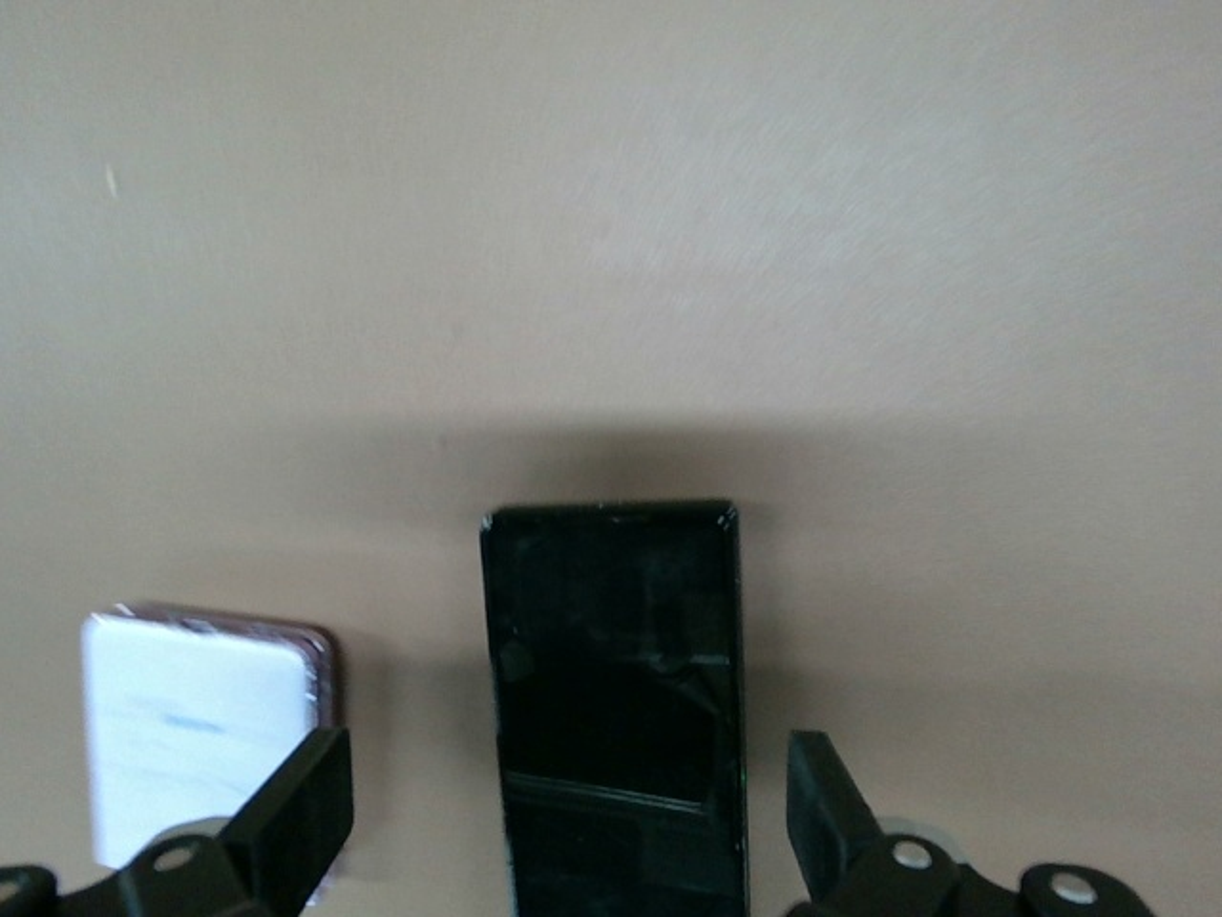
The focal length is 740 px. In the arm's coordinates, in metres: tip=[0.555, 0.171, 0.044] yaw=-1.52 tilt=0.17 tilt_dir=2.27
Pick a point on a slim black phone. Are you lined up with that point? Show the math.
Slim black phone: at (611, 700)
Spot straight below the gripper: (592, 684)
Gap right in the picture ≈ 0.005 m
Gap up in the picture ≈ -0.004 m
Picture right, in the arm's axes = (cos(yaw), sin(yaw)) = (cos(-1.52), sin(-1.52)) = (0.051, -0.999)
Picture up, in the arm's axes = (-sin(yaw), cos(yaw)) = (0.999, 0.051)
Move = gap right × picture right + gap up × picture up = 0.005 × (0.051, -0.999) + (-0.004) × (0.999, 0.051) = (-0.004, -0.005) m
Goal = tip + move = (0.555, 0.171) + (-0.004, -0.005) = (0.551, 0.166) m
Distance to move = √((-0.004)² + (-0.005)²) = 0.006 m
Lined up (within 0.02 m)? 0.006 < 0.02, so yes
